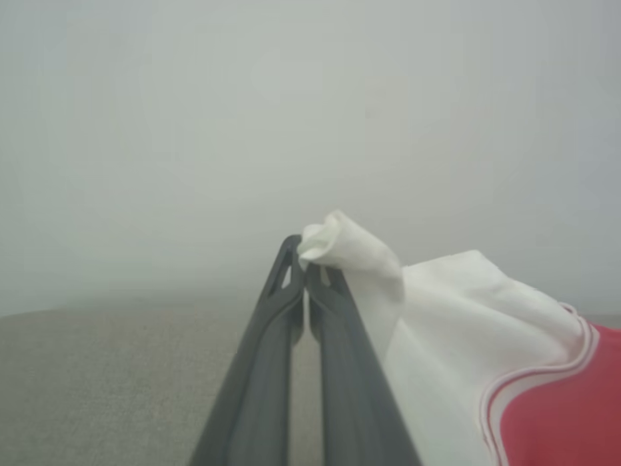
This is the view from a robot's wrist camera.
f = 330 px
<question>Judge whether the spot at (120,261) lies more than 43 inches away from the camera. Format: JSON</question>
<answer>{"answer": false}</answer>
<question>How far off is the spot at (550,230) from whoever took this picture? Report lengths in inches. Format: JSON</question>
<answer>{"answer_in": 23.5}</answer>
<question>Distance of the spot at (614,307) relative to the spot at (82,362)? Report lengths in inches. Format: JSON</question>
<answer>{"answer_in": 38.8}</answer>
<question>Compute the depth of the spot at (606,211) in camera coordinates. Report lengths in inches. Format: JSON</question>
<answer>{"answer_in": 23.4}</answer>
